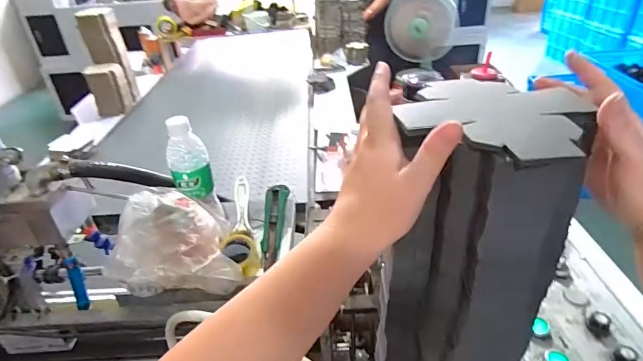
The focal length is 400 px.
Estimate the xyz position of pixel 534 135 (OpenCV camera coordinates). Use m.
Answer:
(0.145, -0.030, 0.275)

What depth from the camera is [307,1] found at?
84.36 inches

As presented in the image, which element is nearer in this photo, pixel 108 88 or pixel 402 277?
pixel 402 277

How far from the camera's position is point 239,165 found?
1291mm

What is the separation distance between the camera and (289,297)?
0.278 m

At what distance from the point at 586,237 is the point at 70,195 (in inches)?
31.91

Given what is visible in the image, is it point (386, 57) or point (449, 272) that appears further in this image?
point (386, 57)

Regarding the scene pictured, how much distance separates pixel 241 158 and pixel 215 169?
0.110 m

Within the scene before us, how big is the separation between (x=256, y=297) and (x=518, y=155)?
19.7 centimetres

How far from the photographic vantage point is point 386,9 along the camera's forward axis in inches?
87.97

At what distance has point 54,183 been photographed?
573mm

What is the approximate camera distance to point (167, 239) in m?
0.537

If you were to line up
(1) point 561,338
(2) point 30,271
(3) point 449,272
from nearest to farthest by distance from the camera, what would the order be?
(3) point 449,272, (1) point 561,338, (2) point 30,271

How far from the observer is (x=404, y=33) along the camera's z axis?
2.172m

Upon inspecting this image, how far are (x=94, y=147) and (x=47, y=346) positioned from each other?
927 mm

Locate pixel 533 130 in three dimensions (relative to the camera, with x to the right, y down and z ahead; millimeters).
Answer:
(147, -35, 281)

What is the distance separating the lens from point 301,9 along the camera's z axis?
2.158 meters

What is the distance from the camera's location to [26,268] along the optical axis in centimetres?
58.7

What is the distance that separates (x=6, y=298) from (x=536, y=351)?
732 mm

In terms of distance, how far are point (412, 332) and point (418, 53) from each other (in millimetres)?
2027

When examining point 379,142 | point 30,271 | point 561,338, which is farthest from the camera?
point 30,271

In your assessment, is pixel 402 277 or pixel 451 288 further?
pixel 402 277

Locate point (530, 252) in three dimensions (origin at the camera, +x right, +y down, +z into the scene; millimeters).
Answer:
(155, 54, 301)
